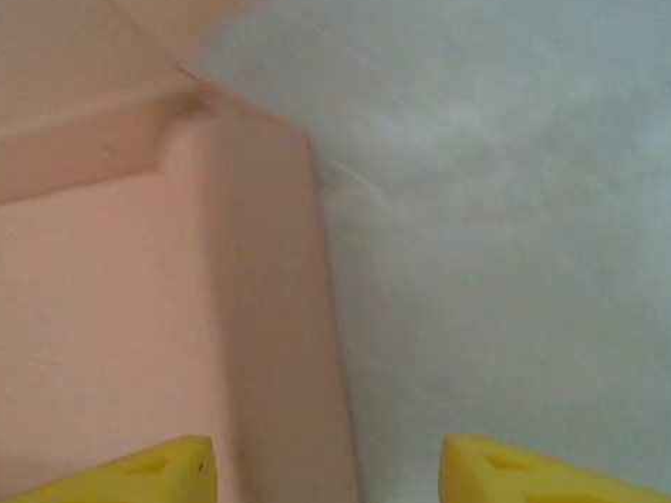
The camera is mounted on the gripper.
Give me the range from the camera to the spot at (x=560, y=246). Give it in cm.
11.7

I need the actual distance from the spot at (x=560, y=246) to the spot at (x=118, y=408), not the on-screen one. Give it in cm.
12.9

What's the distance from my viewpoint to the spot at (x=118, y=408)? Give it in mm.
162

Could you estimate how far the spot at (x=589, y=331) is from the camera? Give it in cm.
11.6

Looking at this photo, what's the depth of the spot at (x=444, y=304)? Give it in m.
0.126

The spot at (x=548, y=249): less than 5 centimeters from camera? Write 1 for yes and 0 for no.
0

